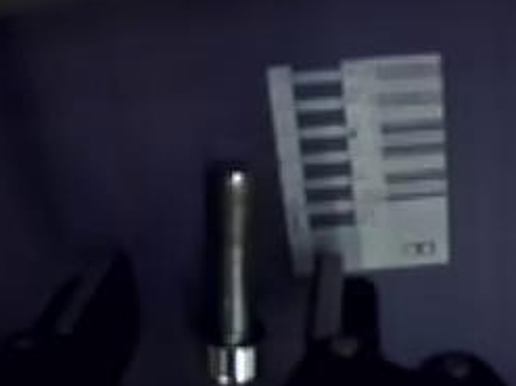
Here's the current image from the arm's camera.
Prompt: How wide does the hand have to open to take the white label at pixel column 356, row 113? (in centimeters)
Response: I'd put it at 4cm.

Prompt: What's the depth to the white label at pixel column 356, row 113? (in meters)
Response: 0.17m from the camera.

